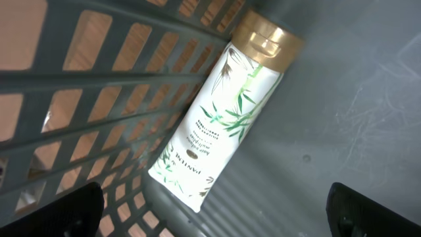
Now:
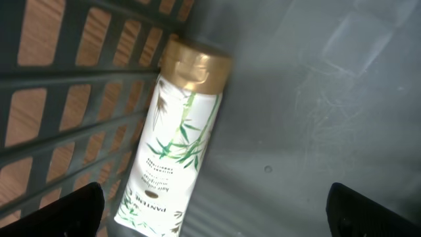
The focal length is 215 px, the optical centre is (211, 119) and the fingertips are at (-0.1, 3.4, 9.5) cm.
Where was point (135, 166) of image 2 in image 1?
[182, 126]
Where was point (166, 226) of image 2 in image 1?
[196, 188]
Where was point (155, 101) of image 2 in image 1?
[220, 66]
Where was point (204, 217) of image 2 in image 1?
[232, 190]
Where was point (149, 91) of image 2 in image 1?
[214, 58]
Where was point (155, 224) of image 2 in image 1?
[186, 184]
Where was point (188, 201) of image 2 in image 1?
[222, 169]
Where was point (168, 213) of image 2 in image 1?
[201, 176]
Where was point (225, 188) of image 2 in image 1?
[259, 166]
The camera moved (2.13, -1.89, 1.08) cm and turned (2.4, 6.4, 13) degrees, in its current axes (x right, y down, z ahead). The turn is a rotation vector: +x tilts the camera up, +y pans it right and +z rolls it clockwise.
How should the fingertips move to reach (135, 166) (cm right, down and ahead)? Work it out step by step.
Match in image 1: (182, 126)
Lens distortion: small
Corrected for the turn = (182, 126) rotated by (-2.4, -6.4, -13) degrees = (161, 144)
Shift in x = 161 − 135 = 26 px
Pixels from centre = 161 − 211 = -50 px
Depth = (focal length × move right − pixels from centre × move ahead) ÷ shift = (215 × 2.13 − (-50) × 1.08) ÷ 26 = (457.95 − (-54)) ÷ 26 = 511.95 ÷ 26 = 19.7 cm
Right of the camera ≈ -7.1 cm
Down from the camera ≈ 4.4 cm
From the fingertips = (right, down, depth) − fingertips = (-7.1, 4.4, 19.7) − (-0.1, 3.4, 9.5) = (-7.0, 1.0, 10.2) cm
If I closed now, would that point be between the fingertips? no
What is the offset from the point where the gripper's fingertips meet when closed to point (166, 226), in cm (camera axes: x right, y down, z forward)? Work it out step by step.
Match in image 1: (196, 188)
Lens distortion: small
Corrected for the turn = (196, 188) rotated by (-2.4, -6.4, -13) degrees = (189, 203)
Shift in x = 189 − 166 = 23 px
Pixels from centre = 189 − 211 = -22 px
Depth = (focal length × move right − pixels from centre × move ahead) ÷ shift = (215 × 2.13 − (-22) × 1.08) ÷ 23 = (457.95 − (-23.76)) ÷ 23 = 481.71 ÷ 23 = 20.9 cm
Right of the camera = (x − centre x) × depth ÷ focal length = (166 − 211) × 20.9 ÷ 215 = -4.4 cm
Down from the camera = (y − centre y) × depth ÷ focal length = (226 − 119) × 20.9 ÷ 215 = 10.4 cm
From the fingertips = (right, down, depth) − fingertips = (-4.4, 10.4, 20.9) − (-0.1, 3.4, 9.5) = (-4.3, 7.0, 11.4) cm
If I closed now, would that point be between the fingertips? no
